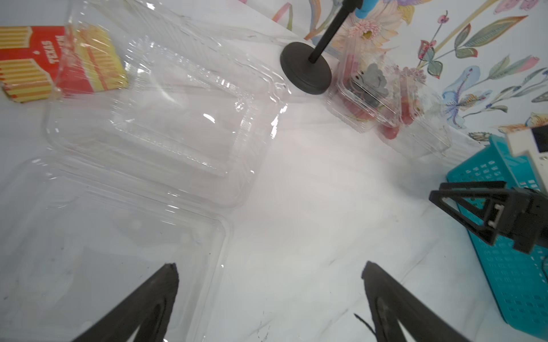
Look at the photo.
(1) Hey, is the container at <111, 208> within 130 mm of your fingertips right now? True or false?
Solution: False.
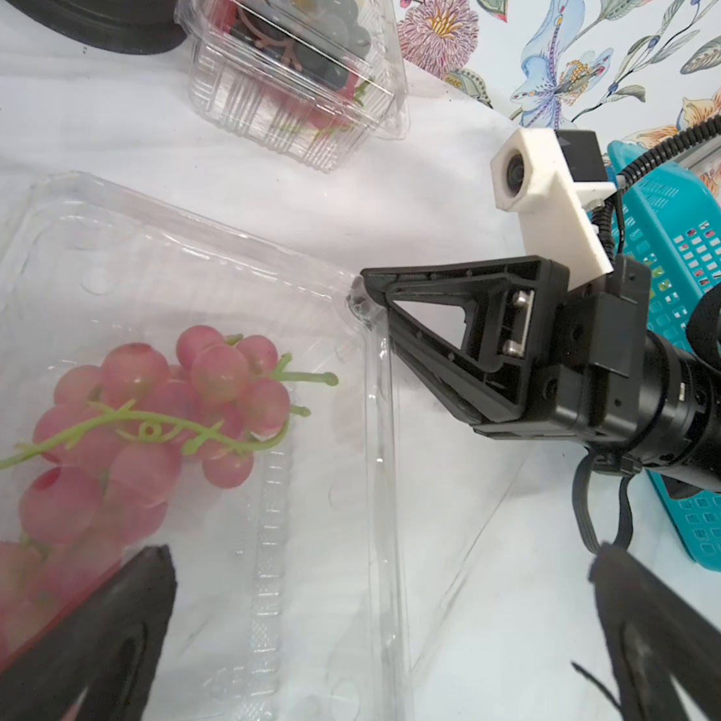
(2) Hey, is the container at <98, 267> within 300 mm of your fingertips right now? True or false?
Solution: True.
